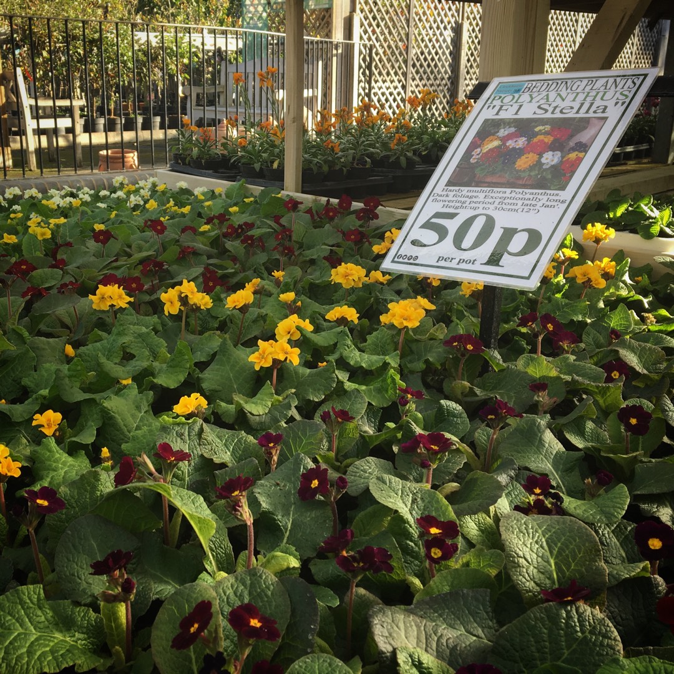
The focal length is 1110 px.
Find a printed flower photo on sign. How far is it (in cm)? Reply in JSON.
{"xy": [525, 153], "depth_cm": 125.4}
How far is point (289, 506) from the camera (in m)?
0.979
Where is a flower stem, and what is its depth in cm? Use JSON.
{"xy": [350, 616], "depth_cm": 86.9}
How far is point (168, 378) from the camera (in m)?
1.182
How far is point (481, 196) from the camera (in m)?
1.243
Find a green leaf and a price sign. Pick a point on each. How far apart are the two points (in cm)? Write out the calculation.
Green leaf: pixel (550, 554), depth ≈ 89.4 cm
Price sign: pixel (517, 177), depth ≈ 123.7 cm
Offset across the image ≈ 35.3 cm
Depth offset = 123.7 - 89.4 = 34.3 cm
Straight-line distance = √(offset across the image² + depth offset²) = √(35.3² + 34.3²) = 49.2 cm
